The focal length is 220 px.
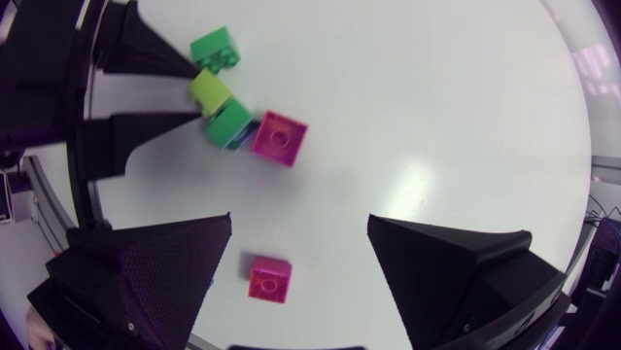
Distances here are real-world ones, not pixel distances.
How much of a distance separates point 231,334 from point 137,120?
0.768 ft

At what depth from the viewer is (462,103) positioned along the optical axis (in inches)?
6.74

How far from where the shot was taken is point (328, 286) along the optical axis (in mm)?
185

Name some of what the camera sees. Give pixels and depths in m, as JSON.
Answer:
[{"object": "lime brick", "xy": [210, 89], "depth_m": 0.134}, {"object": "pink brick", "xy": [269, 280], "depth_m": 0.161}]

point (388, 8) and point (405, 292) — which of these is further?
point (388, 8)

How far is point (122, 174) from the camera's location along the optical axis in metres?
0.080

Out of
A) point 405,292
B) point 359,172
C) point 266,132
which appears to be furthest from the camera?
point 359,172

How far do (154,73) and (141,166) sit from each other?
0.098 metres

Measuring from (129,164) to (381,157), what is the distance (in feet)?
0.786

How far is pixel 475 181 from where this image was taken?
0.180 meters

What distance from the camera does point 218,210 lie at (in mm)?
175

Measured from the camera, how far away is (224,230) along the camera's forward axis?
91 mm

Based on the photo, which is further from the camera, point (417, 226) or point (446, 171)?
point (446, 171)

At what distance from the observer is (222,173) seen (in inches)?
6.76

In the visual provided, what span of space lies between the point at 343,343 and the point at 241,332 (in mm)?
114

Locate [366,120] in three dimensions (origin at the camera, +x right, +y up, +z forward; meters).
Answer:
(0.046, 0.044, 0.171)

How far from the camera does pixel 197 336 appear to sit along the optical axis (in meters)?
0.191

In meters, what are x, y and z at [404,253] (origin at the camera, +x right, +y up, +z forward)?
(0.035, -0.029, 0.073)
